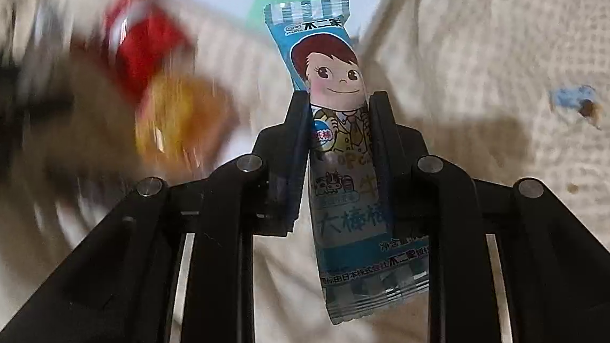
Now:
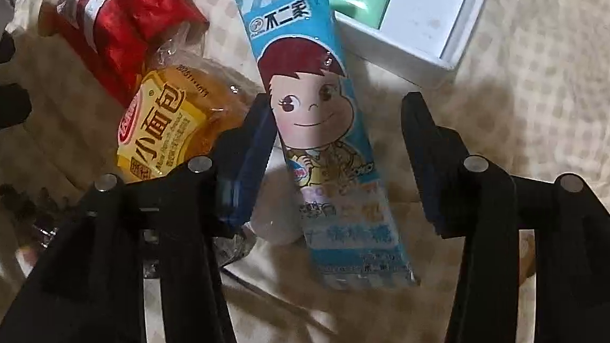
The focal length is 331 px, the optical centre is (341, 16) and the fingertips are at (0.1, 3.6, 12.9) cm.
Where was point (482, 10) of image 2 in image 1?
[393, 24]
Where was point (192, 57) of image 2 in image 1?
[185, 75]
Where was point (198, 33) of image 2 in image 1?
[189, 57]
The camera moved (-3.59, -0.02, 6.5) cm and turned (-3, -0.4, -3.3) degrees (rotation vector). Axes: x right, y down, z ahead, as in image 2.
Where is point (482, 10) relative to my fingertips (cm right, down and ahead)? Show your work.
In image 1: (393, 24)
Lens distortion: too large to triangulate
Depth ≈ 15.9 cm
Right of the camera ≈ 7.3 cm
Down from the camera ≈ -0.3 cm
Offset = (right, down, depth) - fingertips = (7.3, -0.3, 15.9) - (0.1, 3.6, 12.9) = (7.2, -3.9, 3.0) cm
Would closing now pinch that exact spot? no
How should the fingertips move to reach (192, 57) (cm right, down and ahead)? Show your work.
In image 1: (185, 75)
Lens distortion: too large to triangulate
Depth ≈ 14.6 cm
Right of the camera ≈ -7.1 cm
Down from the camera ≈ 2.0 cm
Offset = (right, down, depth) - fingertips = (-7.1, 2.0, 14.6) - (0.1, 3.6, 12.9) = (-7.2, -1.6, 1.7) cm
Would closing now pinch that exact spot? no
